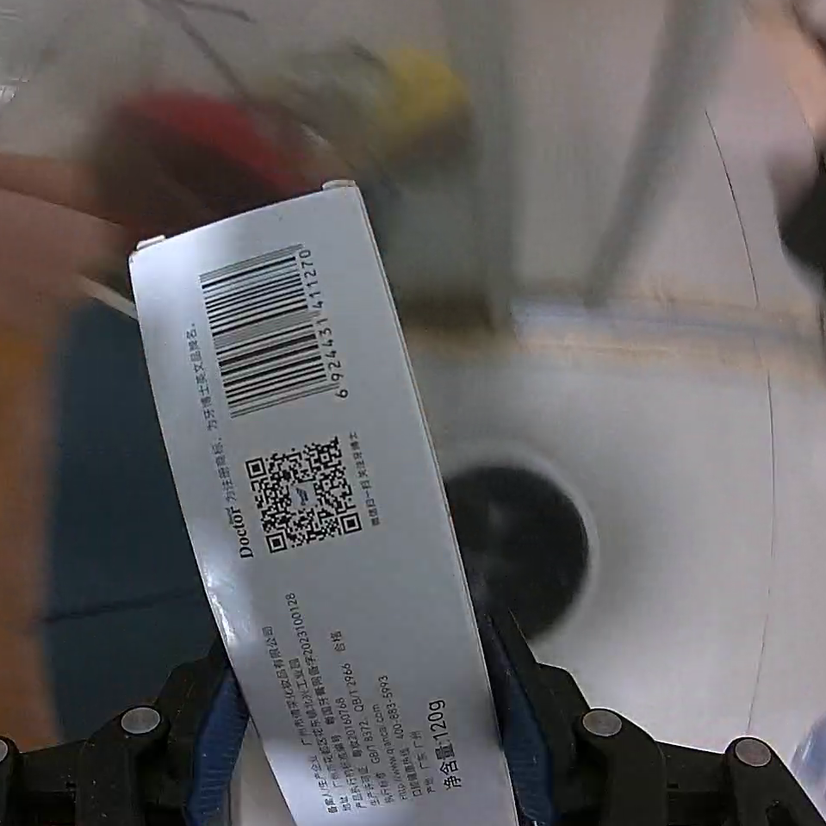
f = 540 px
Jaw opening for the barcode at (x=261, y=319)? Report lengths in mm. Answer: Around 20 mm.
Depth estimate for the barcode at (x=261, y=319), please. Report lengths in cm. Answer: Around 9.5 cm.
